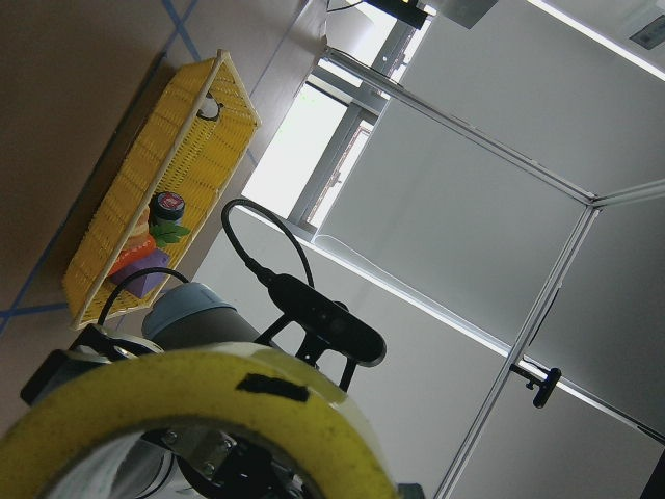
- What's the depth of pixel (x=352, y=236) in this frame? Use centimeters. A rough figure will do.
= 265
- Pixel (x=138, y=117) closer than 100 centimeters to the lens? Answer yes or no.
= yes
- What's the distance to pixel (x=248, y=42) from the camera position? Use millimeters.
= 830
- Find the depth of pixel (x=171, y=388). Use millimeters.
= 116
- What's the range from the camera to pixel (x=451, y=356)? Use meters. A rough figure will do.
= 2.59
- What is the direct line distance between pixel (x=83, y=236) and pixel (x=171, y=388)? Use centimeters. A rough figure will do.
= 60
